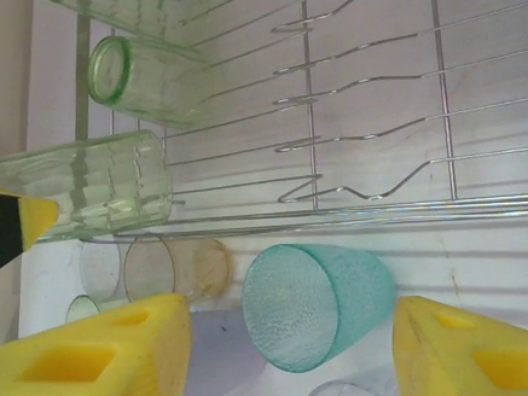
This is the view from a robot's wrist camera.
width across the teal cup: 73 millimeters
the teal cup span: 104 millimeters
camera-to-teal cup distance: 283 millimeters
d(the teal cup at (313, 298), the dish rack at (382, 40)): 207 millimeters
